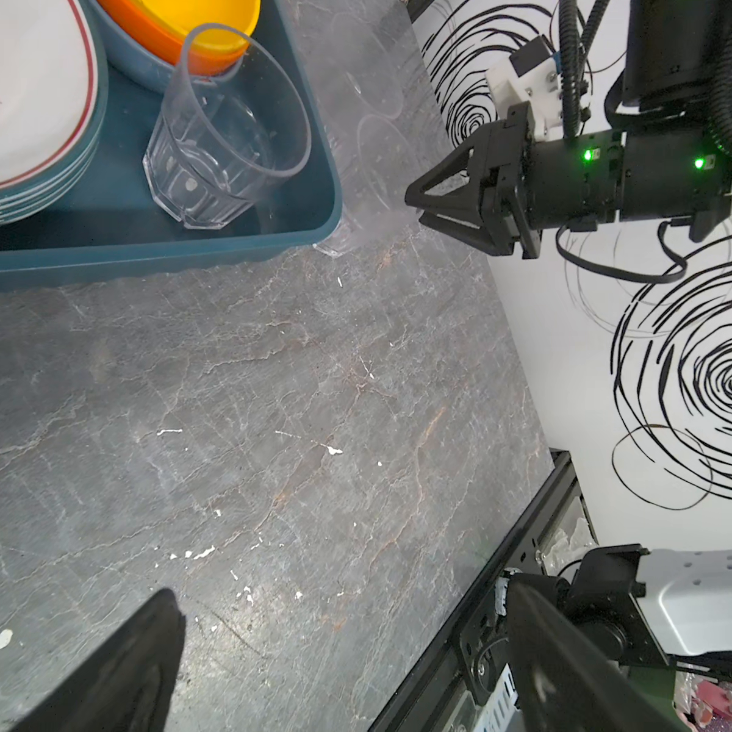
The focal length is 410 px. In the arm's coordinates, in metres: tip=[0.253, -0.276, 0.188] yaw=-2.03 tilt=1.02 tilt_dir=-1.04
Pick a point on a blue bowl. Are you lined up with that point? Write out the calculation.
Blue bowl: pixel (129, 57)
Going straight down, the gripper lands at: (115, 559)
Error right in the picture ≈ -0.048 m, ignoring height (the point only appears right of the landing spot because of the viewpoint)
Error up in the picture ≈ 0.268 m
Picture right, in the arm's axes = (cos(yaw), sin(yaw)) = (cos(-2.03), sin(-2.03)) = (-0.443, -0.896)
Picture up, in the arm's axes = (-sin(yaw), cos(yaw)) = (0.896, -0.443)
Move = error right × picture right + error up × picture up = -0.048 × (-0.443, -0.896) + 0.268 × (0.896, -0.443) = (0.261, -0.076) m
New position = tip + move = (0.253, -0.276) + (0.261, -0.076) = (0.514, -0.352) m
Length of the move = √(0.261² + (-0.076)²) = 0.272 m
Lined up (within 0.02 m)? 0.272 ≥ 0.02, so no
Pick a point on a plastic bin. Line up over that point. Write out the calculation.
Plastic bin: pixel (11, 263)
Going straight down, the gripper lands at: (115, 559)
Error right in the picture ≈ -0.074 m
Error up in the picture ≈ 0.106 m
Picture right, in the arm's axes = (cos(yaw), sin(yaw)) = (cos(-2.03), sin(-2.03)) = (-0.443, -0.896)
Picture up, in the arm's axes = (-sin(yaw), cos(yaw)) = (0.896, -0.443)
Move = error right × picture right + error up × picture up = -0.074 × (-0.443, -0.896) + 0.106 × (0.896, -0.443) = (0.128, 0.019) m
New position = tip + move = (0.253, -0.276) + (0.128, 0.019) = (0.381, -0.257) m
Length of the move = √(0.128² + 0.019²) = 0.129 m
Lined up to begin with (within 0.02 m)? 0.129 ≥ 0.02, so no
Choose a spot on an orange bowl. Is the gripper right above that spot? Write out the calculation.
Orange bowl: pixel (149, 26)
Going straight down, the gripper lands at: (115, 559)
Error right in the picture ≈ -0.044 m, ignoring height (the point only appears right of the landing spot because of the viewpoint)
Error up in the picture ≈ 0.271 m
Picture right, in the arm's axes = (cos(yaw), sin(yaw)) = (cos(-2.03), sin(-2.03)) = (-0.443, -0.896)
Picture up, in the arm's axes = (-sin(yaw), cos(yaw)) = (0.896, -0.443)
Move = error right × picture right + error up × picture up = -0.044 × (-0.443, -0.896) + 0.271 × (0.896, -0.443) = (0.262, -0.081) m
New position = tip + move = (0.253, -0.276) + (0.262, -0.081) = (0.515, -0.357) m
Length of the move = √(0.262² + (-0.081)²) = 0.274 m
Lined up (within 0.02 m)? 0.274 ≥ 0.02, so no
